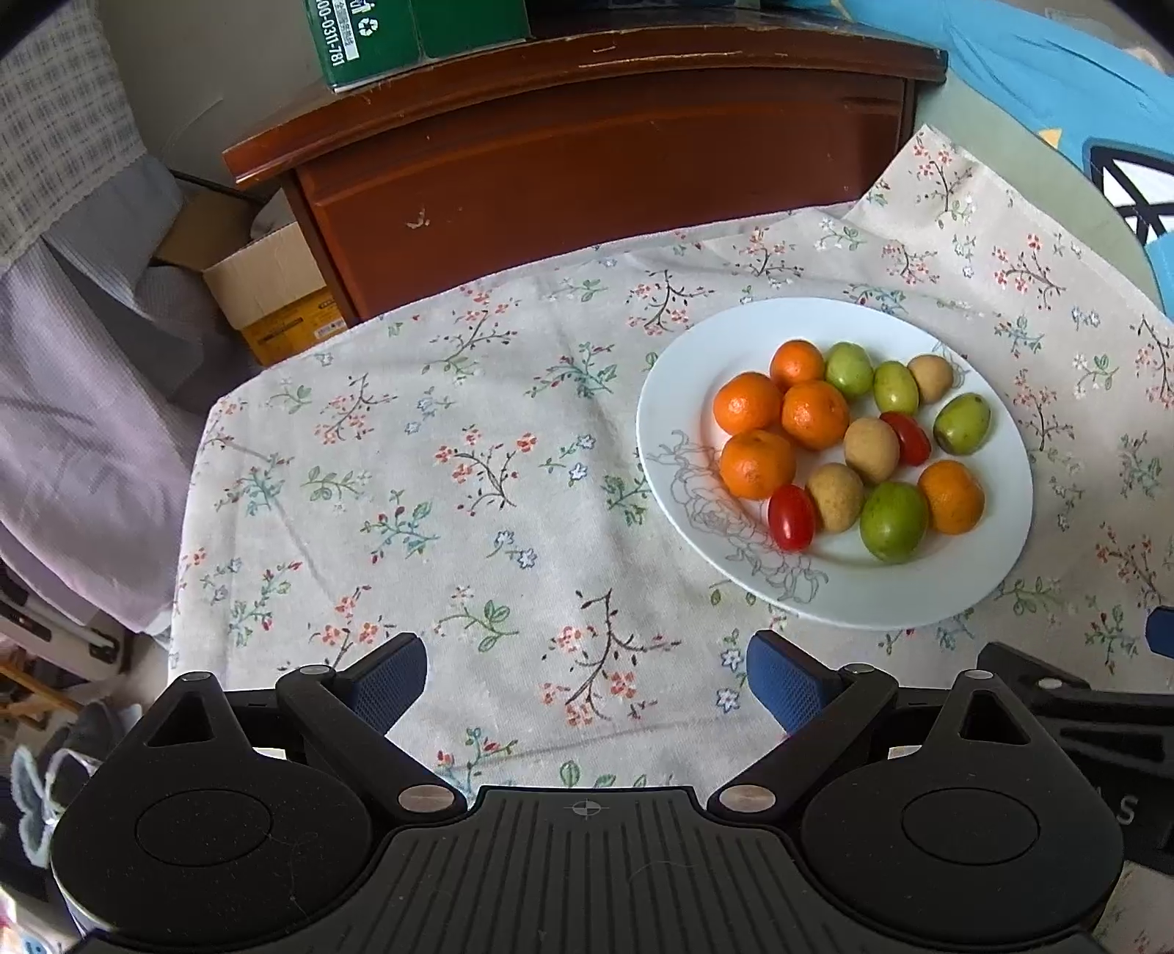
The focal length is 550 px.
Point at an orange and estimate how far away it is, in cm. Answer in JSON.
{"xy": [756, 465], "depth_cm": 22.1}
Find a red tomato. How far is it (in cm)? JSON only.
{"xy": [789, 511], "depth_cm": 20.9}
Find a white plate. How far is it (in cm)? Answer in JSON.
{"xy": [837, 584], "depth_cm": 20.3}
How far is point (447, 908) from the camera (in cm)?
4.2
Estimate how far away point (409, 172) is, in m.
0.273
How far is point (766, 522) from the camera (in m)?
0.227
